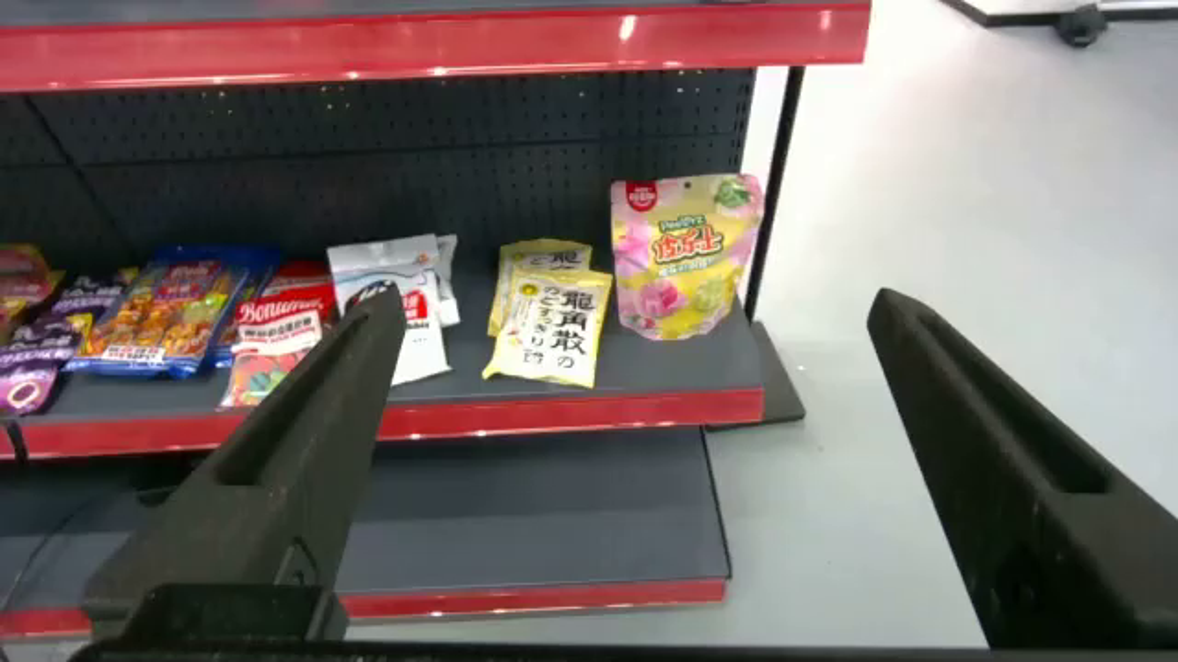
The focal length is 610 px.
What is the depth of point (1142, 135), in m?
2.155
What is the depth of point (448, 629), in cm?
100.1
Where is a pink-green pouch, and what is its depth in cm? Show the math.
Pixel: (685, 254)
Opposite edges: (612, 263), (750, 253)
Size in pixels = √((750 - 612)² + (263 - 253)²) = 138 px
True size ≈ 16.6 cm
Distance = focal length × true size / size in pixels = 610 × 16.6 / 138 = 73.4 cm
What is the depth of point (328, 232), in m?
0.883
